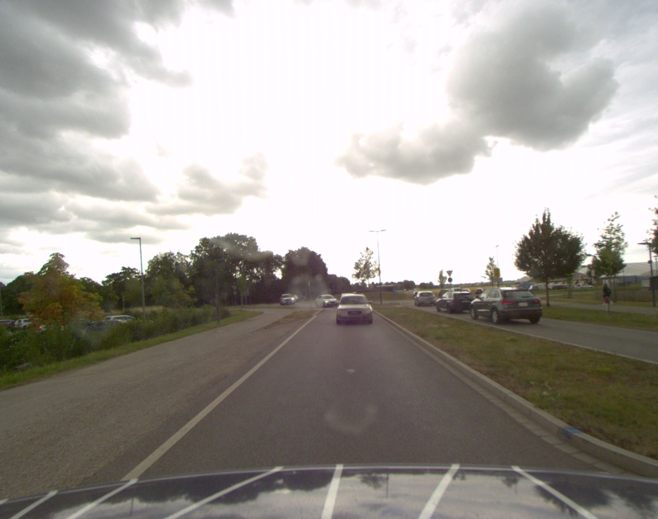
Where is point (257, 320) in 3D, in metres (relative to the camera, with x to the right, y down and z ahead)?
(-5.10, 4.37, 24.33)

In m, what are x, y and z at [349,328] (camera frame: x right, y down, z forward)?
(0.92, 3.12, 15.13)

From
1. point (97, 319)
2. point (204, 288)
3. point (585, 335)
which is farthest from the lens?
point (204, 288)

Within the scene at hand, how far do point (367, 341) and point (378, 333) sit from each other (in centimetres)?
216

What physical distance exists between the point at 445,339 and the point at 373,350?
2528mm

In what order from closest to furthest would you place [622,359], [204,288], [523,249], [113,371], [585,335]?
[622,359]
[113,371]
[585,335]
[523,249]
[204,288]

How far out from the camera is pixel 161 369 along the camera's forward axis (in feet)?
29.1

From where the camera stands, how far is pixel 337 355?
879 centimetres

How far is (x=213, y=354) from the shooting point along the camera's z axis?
35.1 ft

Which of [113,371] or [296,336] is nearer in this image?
[113,371]

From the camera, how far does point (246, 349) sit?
35.9 ft

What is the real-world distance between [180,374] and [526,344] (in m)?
8.85

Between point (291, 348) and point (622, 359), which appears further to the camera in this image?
point (291, 348)

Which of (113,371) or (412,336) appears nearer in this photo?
(113,371)

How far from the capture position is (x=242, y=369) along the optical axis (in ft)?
26.0

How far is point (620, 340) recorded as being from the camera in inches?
374

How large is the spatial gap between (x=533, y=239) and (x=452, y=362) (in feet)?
68.5

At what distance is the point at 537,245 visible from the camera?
24.4 meters

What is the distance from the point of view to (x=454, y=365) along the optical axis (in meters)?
6.76

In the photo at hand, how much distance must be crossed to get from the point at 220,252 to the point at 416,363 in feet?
233

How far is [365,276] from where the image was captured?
2347 inches

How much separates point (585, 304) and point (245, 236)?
220ft

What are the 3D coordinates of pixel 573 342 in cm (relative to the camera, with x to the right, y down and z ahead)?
(695, 238, 933)
